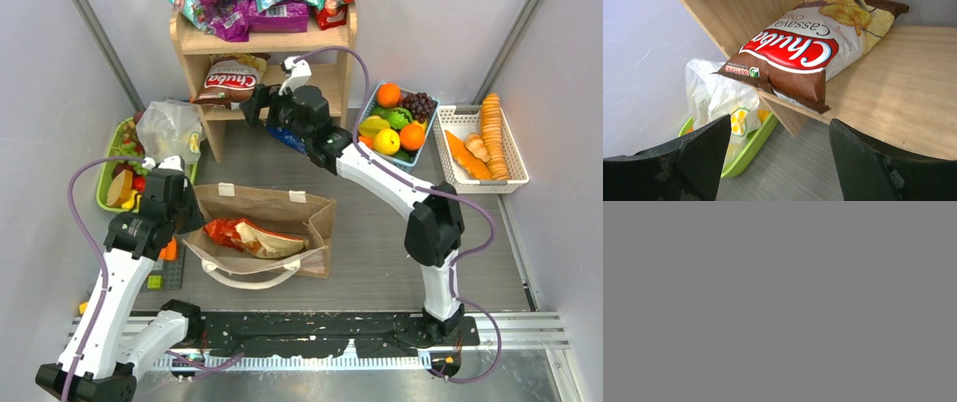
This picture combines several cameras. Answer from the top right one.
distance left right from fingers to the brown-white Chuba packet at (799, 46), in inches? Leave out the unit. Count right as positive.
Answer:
+0.9
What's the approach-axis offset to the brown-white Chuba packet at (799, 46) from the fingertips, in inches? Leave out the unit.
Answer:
3.7
